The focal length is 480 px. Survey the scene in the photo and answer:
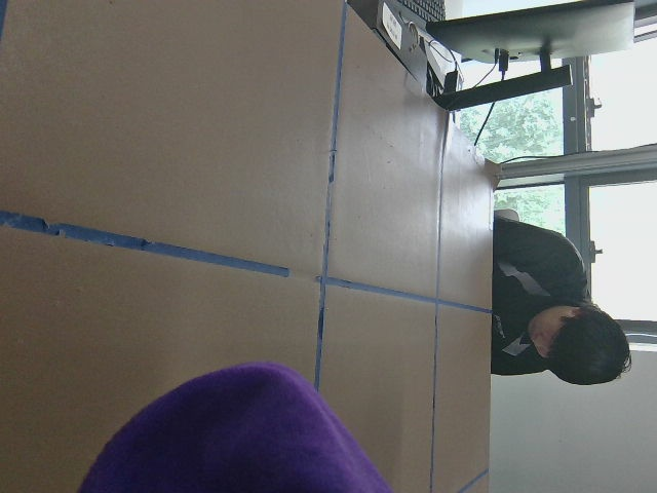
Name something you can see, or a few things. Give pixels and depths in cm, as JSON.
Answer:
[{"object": "operator", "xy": [544, 319], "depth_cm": 144.5}]

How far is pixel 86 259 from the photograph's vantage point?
0.354 metres

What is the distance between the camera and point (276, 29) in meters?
0.548

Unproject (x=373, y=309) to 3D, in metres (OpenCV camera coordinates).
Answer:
(0.067, 0.092, 0.724)

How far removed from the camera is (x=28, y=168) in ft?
1.054

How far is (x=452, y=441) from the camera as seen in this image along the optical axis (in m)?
0.996

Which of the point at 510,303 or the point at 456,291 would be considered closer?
the point at 456,291

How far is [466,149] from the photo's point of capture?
1.138 metres

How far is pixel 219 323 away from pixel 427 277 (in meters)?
0.537

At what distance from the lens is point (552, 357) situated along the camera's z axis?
54.88 inches

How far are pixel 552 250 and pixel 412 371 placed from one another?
876 millimetres

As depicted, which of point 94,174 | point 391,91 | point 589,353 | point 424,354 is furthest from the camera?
point 589,353

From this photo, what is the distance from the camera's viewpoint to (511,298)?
1.547m

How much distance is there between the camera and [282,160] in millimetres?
550

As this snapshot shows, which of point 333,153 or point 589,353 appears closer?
point 333,153

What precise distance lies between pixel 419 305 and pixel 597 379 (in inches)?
30.34

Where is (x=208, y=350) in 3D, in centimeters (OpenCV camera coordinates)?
(-11.3, 9.6, 45.1)

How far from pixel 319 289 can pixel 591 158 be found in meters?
1.047
